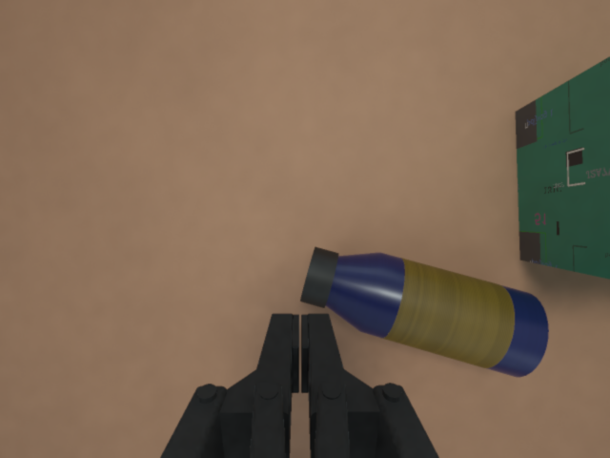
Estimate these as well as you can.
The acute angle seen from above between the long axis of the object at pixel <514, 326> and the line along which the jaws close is 15°.
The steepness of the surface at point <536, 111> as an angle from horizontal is 90°.
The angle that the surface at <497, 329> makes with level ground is 8°.
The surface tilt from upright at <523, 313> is 53°.
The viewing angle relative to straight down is 5°.
